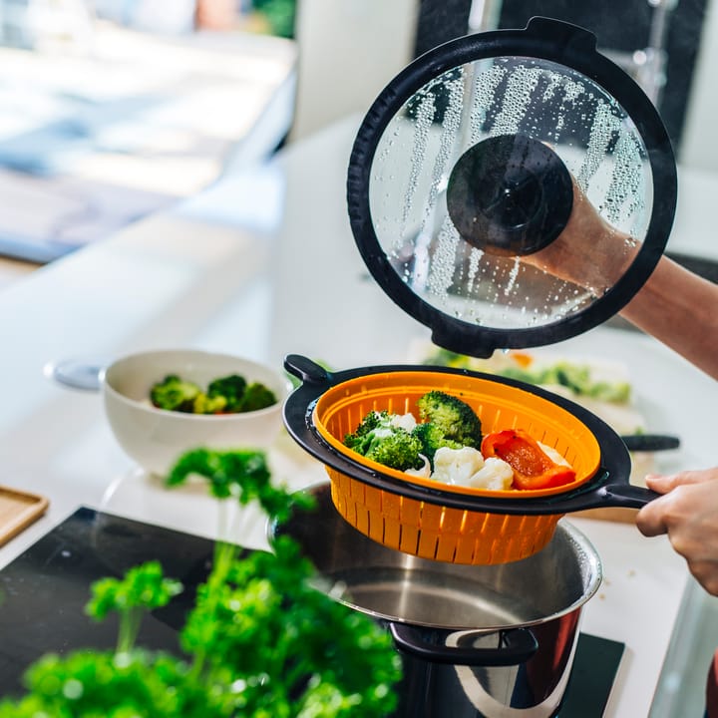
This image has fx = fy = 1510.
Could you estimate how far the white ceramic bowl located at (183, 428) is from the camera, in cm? 137.3 centimeters.
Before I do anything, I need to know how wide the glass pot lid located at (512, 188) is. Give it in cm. 25.0 centimeters.
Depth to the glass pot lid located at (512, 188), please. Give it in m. 1.160 meters.
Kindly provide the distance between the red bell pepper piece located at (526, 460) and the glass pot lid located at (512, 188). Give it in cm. 21.1 centimeters.
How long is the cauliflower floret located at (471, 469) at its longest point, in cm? 5.8 centimeters.
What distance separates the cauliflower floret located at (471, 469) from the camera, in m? 1.087 meters.
